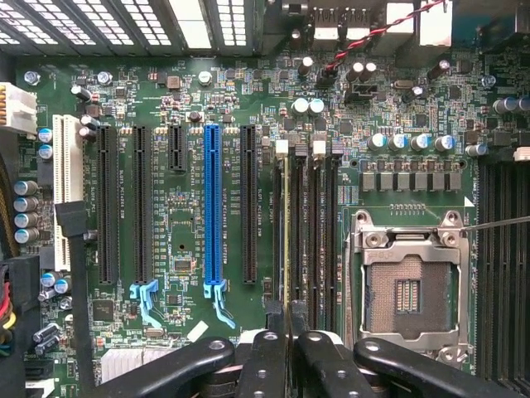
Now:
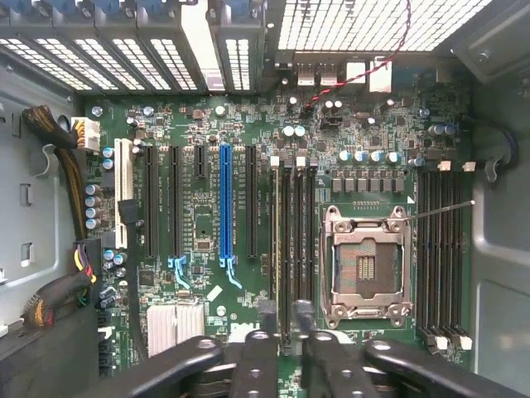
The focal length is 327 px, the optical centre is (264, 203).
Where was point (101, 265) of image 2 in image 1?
[37, 294]
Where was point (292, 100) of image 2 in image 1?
[307, 61]
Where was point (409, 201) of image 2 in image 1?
[467, 203]
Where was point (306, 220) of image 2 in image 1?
[326, 231]
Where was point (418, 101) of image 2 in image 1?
[479, 66]
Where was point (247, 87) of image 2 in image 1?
[242, 42]
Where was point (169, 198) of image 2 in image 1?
[133, 200]
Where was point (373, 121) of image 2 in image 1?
[420, 91]
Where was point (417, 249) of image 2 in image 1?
[478, 271]
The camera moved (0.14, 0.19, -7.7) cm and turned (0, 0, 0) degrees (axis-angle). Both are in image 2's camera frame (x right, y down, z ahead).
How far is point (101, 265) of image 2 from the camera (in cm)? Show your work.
Match in image 1: (37, 294)
Lens distortion: small
With the camera's turn undone = (37, 294) rotated by (0, 0, 0) degrees = (37, 294)
Disparity in x = 37 − 101 = -64 px
Pixels from centre = 37 − 264 = -227 px
Depth = (focal length × move right − pixels from centre × move ahead) / disparity = (327 × 0.14 − (-227) × (-7.7)) / (-64) = (45.78 − 1747.9) / (-64) = -1702.12 / (-64) = 26.6 cm
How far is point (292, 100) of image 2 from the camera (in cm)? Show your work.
Match in image 1: (307, 61)
Lens distortion: small
With the camera's turn undone = (307, 61) rotated by (0, 0, 0) degrees = (307, 61)
Disparity in y = 61 − 100 = -39 px
Pixels from centre = 61 − 203 = -142 px
Depth = (focal length × move down − pixels from centre × move ahead) / disparity = (327 × 0.19 − (-142) × (-7.7)) / (-39) = (62.13 − 1093.4) / (-39) = -1031.27 / (-39) = 26.4 cm
